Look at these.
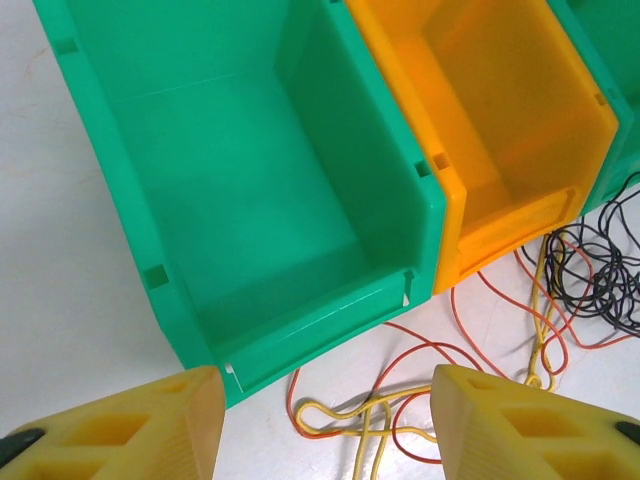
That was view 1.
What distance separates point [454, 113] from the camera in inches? 10.9 in
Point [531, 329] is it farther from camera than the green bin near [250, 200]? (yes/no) yes
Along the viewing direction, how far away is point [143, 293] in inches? 7.7 in
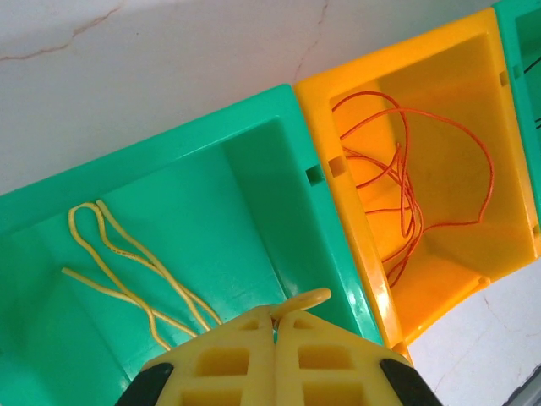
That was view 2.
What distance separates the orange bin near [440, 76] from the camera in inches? 7.3 in
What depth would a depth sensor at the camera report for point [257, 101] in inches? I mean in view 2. 4.5 in
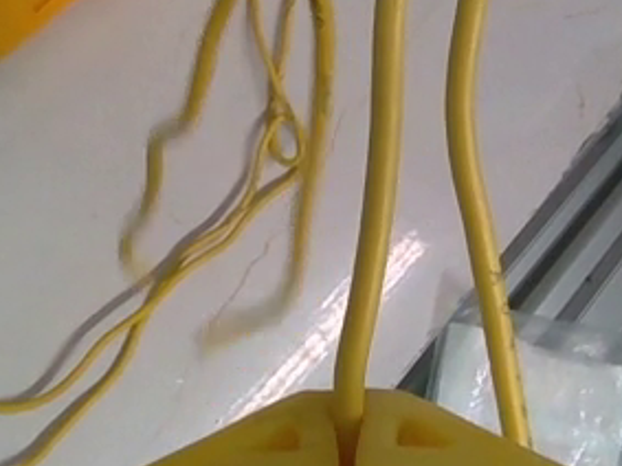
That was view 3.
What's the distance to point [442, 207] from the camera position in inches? 13.1 in
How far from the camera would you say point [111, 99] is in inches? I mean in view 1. 8.2 in
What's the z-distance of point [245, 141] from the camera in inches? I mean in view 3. 11.7 in
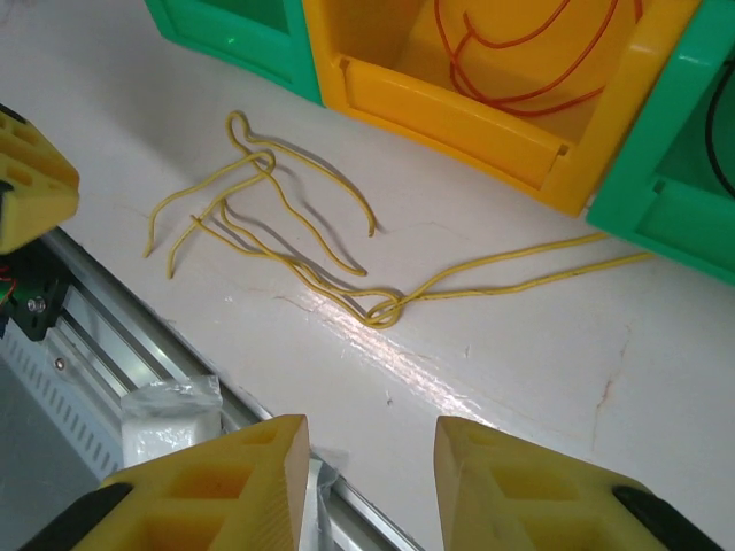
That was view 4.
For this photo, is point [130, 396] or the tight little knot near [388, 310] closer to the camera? the tight little knot near [388, 310]
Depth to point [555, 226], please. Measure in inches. 7.6 in
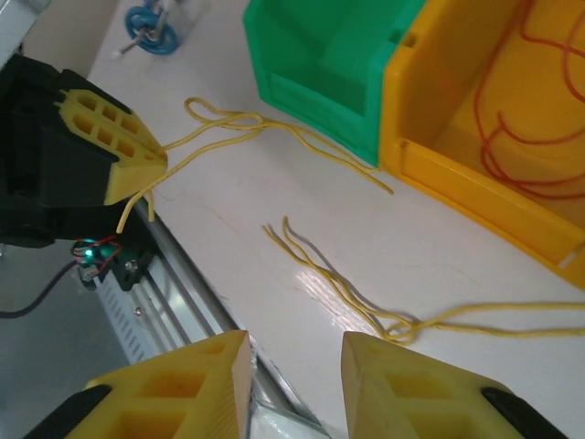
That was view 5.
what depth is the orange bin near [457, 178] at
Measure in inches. 7.0 in
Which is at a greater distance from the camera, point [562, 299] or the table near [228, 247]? the table near [228, 247]
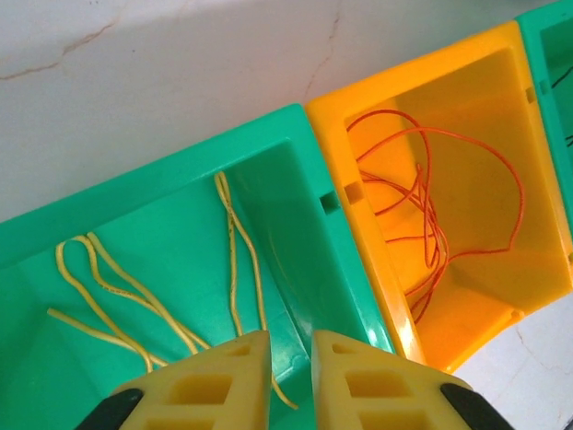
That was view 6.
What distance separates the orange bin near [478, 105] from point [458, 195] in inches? 2.3 in
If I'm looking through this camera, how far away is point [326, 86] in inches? 8.2 in
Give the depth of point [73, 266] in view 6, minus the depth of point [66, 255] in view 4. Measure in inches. -7.8 in
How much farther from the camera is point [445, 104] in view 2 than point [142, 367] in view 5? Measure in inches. 4.8 in
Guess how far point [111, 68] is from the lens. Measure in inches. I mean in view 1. 7.4 in
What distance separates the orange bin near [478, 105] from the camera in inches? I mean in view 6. 7.2 in
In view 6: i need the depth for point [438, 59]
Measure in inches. 5.6 in
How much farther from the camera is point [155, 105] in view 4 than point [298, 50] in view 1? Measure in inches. 3.6 in
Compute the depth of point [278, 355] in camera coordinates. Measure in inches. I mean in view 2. 2.6 in
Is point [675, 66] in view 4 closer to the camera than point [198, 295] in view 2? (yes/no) yes
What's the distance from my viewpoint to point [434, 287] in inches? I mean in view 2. 8.9 in
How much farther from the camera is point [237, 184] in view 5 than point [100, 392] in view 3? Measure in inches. 2.4 in
